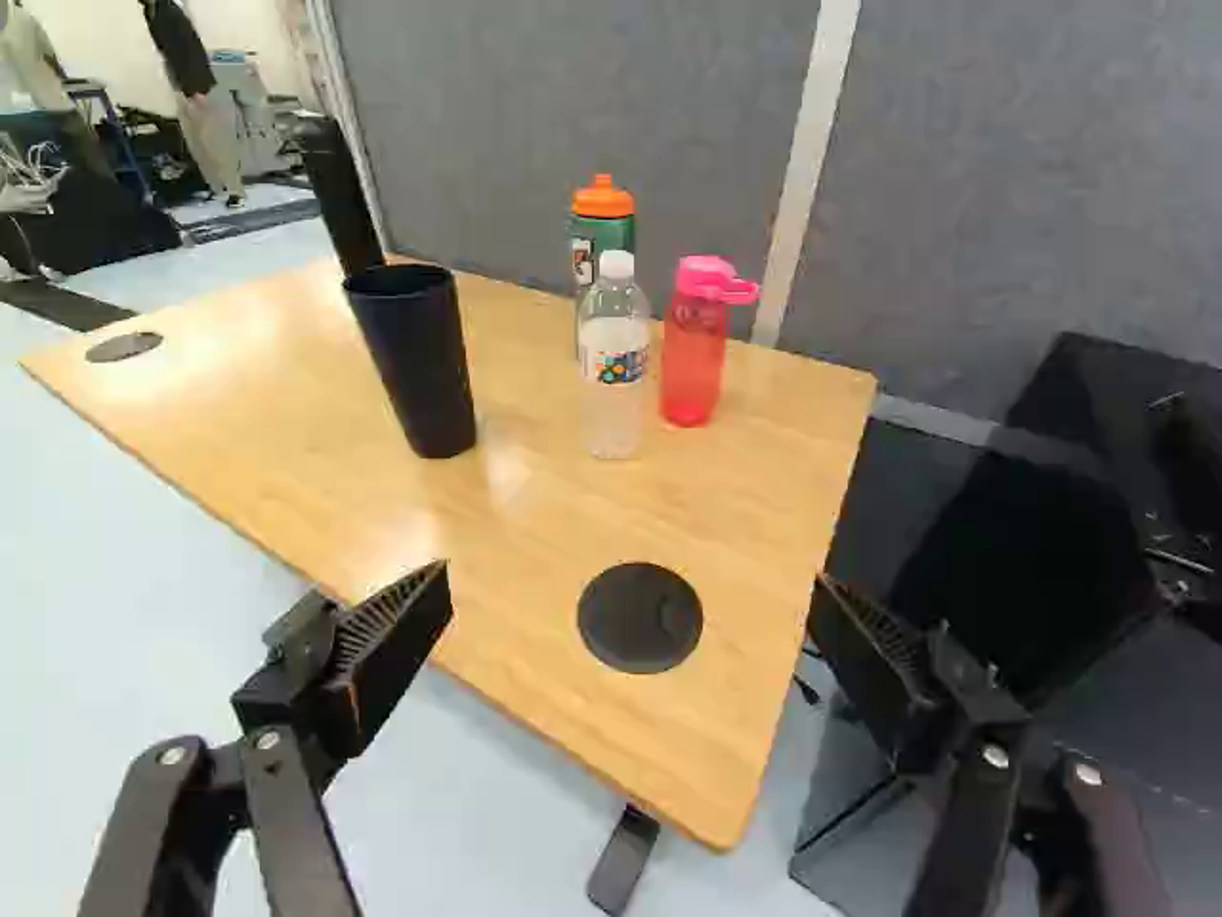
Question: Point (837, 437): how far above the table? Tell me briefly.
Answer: Its height is 0.0 cm.

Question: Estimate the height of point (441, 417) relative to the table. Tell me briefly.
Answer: Its height is 4.8 cm.

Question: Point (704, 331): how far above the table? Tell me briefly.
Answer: It's 11.3 cm up.

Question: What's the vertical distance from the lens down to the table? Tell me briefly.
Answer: The camera is at 30.9 cm.

